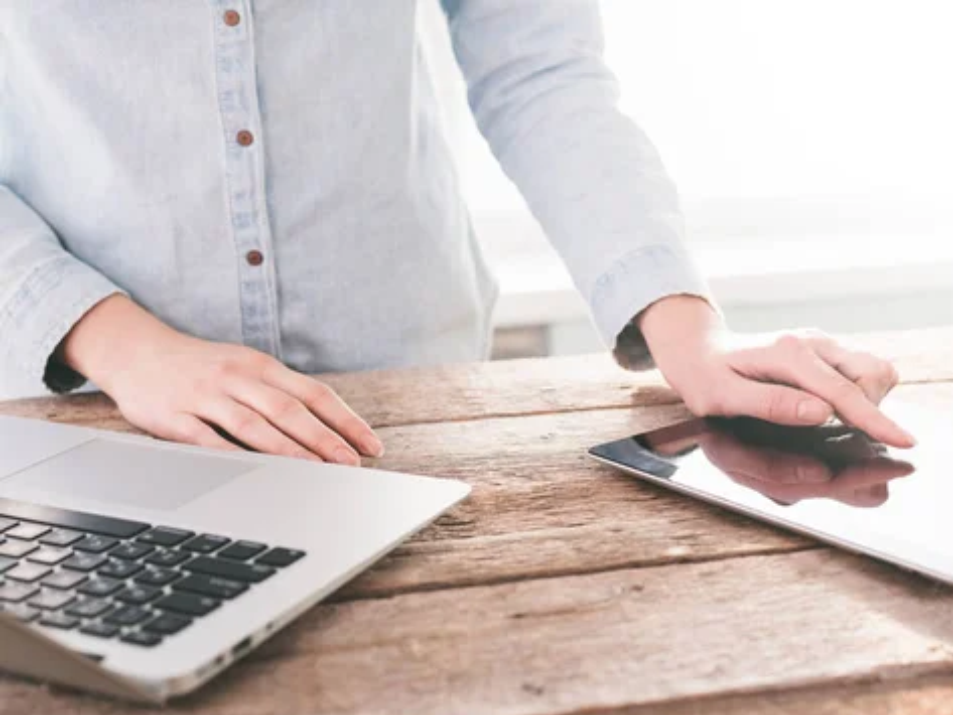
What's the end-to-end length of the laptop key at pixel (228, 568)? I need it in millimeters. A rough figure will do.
36 mm

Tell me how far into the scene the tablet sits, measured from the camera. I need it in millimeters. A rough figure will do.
913 mm

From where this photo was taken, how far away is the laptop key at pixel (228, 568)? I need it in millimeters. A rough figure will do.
818 mm

